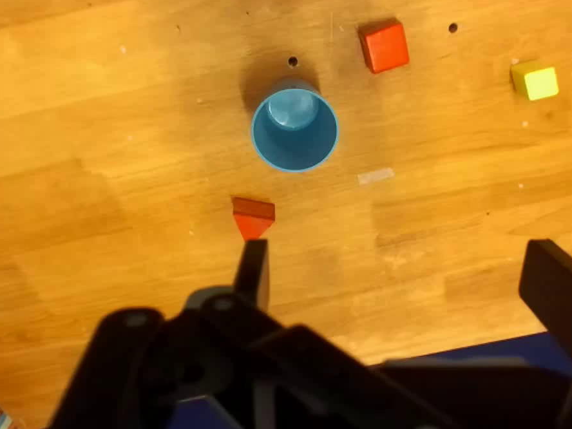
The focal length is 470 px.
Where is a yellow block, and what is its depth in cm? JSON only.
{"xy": [534, 77], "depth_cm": 48.9}
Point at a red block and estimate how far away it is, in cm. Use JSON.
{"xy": [386, 56], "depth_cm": 46.5}
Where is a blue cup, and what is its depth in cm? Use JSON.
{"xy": [294, 130], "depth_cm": 52.2}
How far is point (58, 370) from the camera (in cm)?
69.1
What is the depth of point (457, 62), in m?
0.51
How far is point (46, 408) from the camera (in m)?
0.73
